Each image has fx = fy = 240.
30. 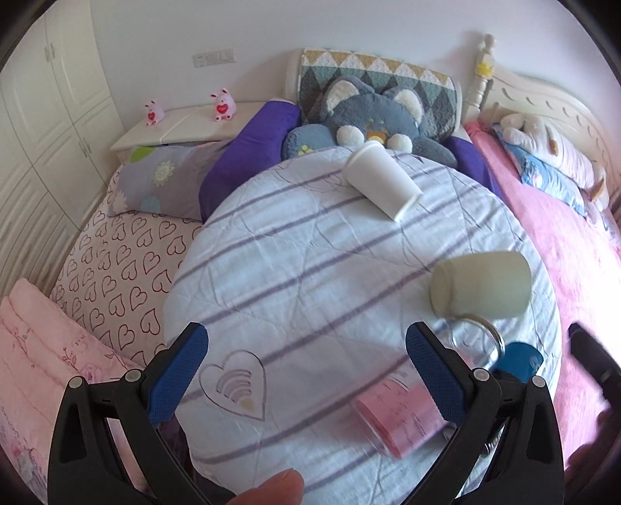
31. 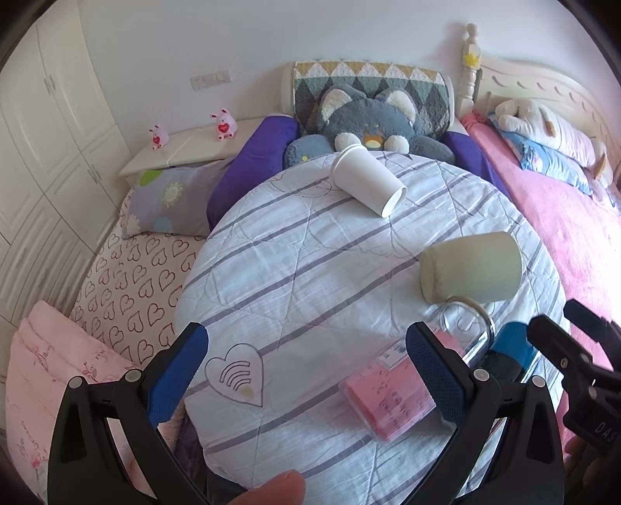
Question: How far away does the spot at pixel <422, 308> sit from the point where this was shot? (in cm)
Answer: It's about 23.3 centimeters away.

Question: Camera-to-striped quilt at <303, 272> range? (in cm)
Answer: About 27.5 centimeters.

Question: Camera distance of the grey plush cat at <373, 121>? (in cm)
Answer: Maybe 74.2 centimeters.

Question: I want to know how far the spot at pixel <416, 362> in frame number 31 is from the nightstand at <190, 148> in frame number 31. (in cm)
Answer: My estimate is 134.0 centimeters.

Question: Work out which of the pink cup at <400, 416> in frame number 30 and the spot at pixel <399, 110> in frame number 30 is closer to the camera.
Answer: The pink cup at <400, 416> in frame number 30.

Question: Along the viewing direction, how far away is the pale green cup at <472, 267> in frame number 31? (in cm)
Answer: 18.8 centimeters.

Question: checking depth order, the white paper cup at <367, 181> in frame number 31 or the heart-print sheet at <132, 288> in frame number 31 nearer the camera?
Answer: The white paper cup is nearer.

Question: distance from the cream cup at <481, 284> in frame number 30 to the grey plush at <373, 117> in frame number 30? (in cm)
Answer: I'd say 74.7 centimeters.

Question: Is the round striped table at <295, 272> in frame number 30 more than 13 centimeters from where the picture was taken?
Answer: yes

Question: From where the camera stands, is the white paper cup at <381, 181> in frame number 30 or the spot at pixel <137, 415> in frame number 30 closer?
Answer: The nearer one is the spot at pixel <137, 415> in frame number 30.

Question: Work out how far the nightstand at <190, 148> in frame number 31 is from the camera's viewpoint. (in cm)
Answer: I'd estimate 108.1 centimeters.

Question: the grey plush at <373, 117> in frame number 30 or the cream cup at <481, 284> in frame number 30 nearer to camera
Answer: Closer: the cream cup

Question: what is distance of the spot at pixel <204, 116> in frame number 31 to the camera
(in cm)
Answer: About 117.3 centimeters from the camera.

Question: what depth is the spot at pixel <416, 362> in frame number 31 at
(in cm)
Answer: The depth is 9.5 centimeters.

